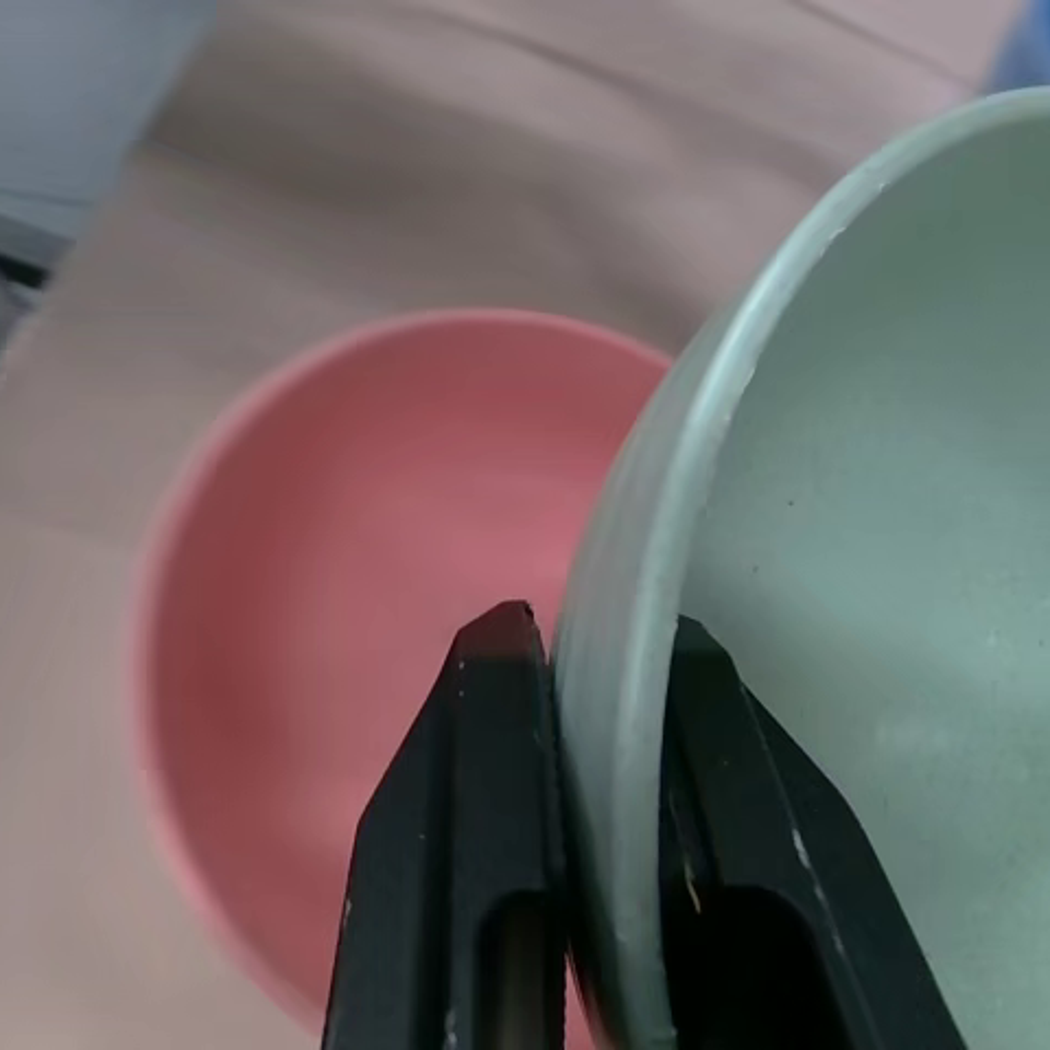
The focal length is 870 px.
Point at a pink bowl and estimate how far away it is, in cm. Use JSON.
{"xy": [333, 591], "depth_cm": 18.4}
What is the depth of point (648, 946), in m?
0.061
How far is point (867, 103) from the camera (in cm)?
34.0
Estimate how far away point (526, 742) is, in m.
0.066
